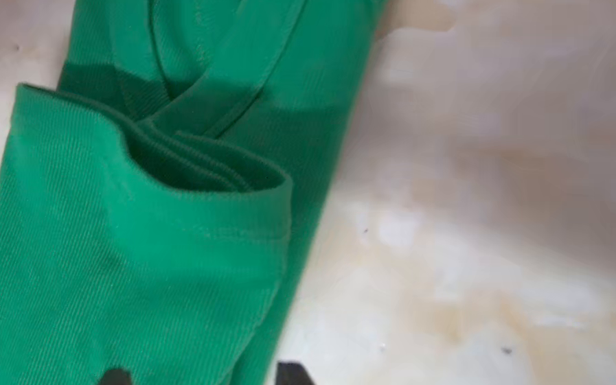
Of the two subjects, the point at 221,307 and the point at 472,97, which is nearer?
the point at 221,307

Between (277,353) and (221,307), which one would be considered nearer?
(221,307)

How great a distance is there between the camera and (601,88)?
171 millimetres

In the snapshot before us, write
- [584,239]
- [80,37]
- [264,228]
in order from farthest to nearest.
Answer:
[80,37] → [584,239] → [264,228]

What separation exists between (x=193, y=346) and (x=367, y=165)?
8.8 centimetres

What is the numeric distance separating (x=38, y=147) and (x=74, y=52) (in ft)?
0.174

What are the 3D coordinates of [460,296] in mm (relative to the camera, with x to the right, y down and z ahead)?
(48, 32, 178)

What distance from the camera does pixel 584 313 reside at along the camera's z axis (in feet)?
0.560

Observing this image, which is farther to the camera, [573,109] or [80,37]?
[80,37]

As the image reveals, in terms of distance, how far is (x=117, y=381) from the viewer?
0.086 m

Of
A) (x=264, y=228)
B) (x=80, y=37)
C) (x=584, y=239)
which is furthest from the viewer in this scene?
(x=80, y=37)

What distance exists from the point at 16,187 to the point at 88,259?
4.8 cm

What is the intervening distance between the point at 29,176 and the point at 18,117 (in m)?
0.025

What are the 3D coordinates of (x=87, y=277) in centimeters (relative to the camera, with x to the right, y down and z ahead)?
(-8.8, 3.2, 17.4)

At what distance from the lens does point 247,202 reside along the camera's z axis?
0.141m

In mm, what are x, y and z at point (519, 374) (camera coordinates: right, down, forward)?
(64, 53, 174)

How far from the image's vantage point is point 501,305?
0.575ft

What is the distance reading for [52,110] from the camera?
0.171m

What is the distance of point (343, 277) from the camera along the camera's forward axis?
0.185m

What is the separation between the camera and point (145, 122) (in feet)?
0.578

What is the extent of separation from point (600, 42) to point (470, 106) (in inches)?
1.61

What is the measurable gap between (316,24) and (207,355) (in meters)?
0.117

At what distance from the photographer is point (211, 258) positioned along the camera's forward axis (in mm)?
152
